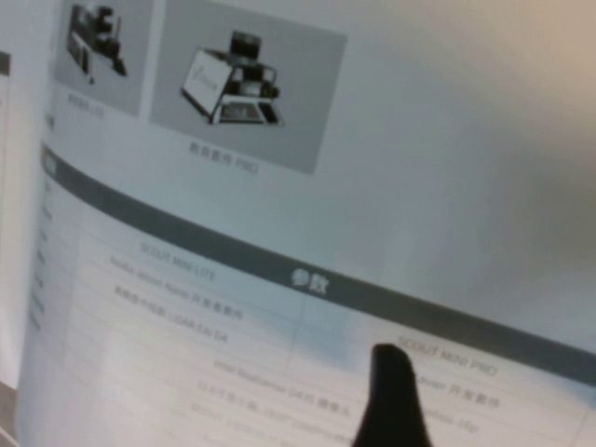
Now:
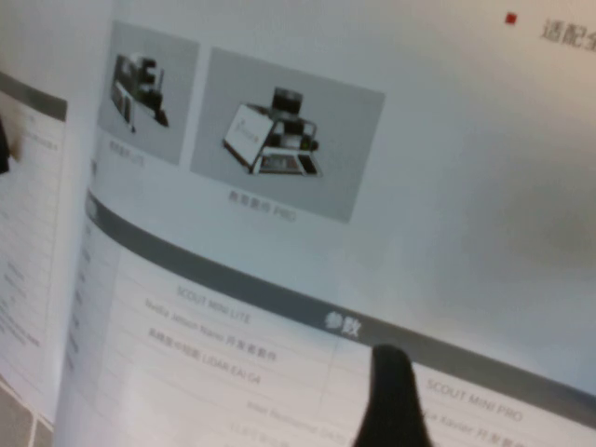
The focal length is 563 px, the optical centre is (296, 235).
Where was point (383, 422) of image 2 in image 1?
on the gripper
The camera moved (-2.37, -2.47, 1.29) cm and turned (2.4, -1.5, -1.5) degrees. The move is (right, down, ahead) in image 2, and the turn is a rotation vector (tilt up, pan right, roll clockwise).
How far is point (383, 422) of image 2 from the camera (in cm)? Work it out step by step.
Same point in image 1: it moves with the camera, so can't triangulate
Depth ≈ 8.7 cm
